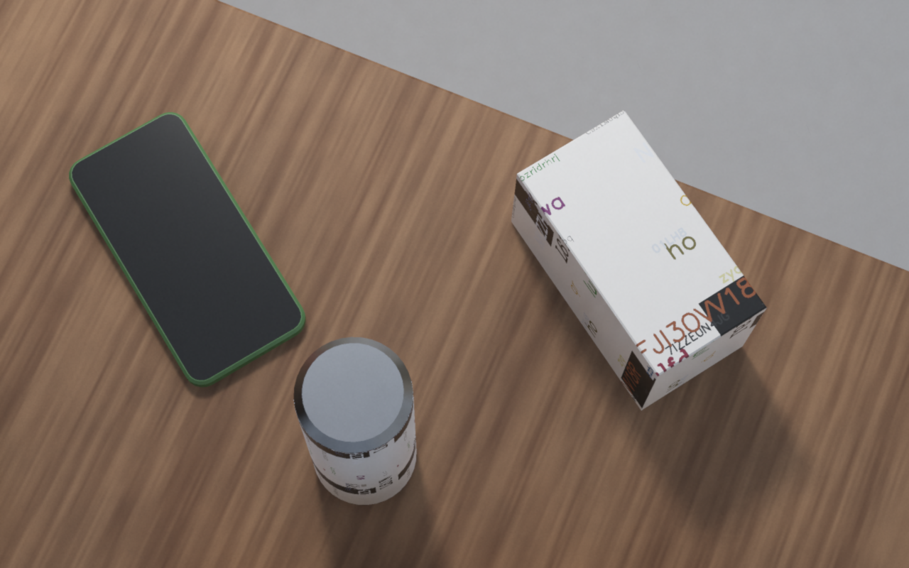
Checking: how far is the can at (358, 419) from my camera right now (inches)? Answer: 29.4 inches
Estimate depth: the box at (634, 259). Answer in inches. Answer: 33.0 inches
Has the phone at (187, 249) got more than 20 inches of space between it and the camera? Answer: Yep
